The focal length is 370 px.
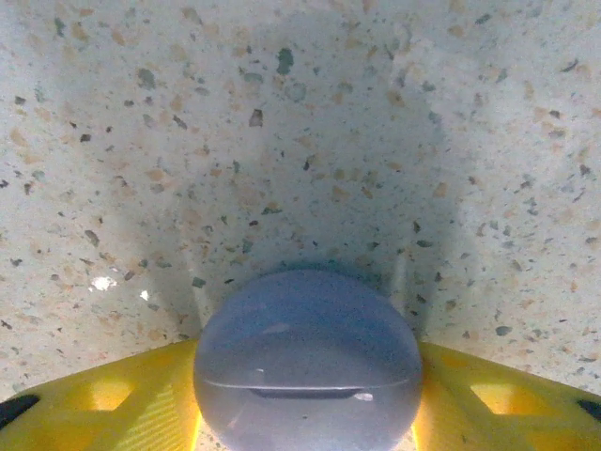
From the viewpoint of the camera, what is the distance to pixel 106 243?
83mm

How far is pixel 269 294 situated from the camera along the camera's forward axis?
7.1cm

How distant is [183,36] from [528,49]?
0.064 meters

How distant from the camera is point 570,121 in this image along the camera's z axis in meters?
0.071

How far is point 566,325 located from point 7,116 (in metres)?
0.133

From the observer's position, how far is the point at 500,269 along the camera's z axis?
0.083m

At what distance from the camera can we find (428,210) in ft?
0.257

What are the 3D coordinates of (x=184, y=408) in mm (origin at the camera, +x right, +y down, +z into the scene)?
(-25, 39, 77)

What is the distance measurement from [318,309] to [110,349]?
2.39 inches

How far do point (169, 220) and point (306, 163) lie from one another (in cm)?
3.3

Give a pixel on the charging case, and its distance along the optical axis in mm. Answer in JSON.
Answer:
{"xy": [308, 362], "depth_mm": 67}

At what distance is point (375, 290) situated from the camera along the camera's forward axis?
77 mm

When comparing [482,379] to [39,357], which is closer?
[482,379]

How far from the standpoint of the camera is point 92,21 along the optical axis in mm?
67

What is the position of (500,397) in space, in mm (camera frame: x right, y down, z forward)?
(36, 31, 65)

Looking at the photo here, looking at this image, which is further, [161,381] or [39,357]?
[39,357]

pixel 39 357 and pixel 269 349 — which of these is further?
pixel 39 357

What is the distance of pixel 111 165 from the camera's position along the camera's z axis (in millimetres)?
76
